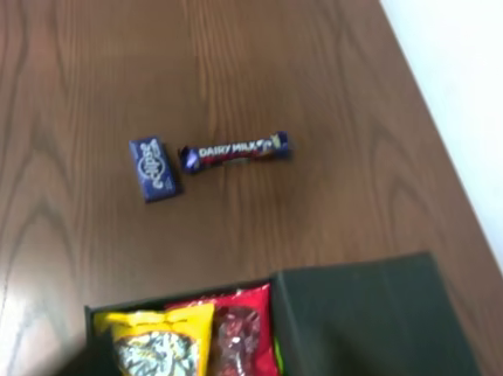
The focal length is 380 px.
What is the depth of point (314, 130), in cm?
53.7
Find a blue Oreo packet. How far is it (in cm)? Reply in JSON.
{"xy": [159, 187], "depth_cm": 44.6}
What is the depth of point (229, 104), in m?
0.533
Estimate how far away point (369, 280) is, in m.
0.446
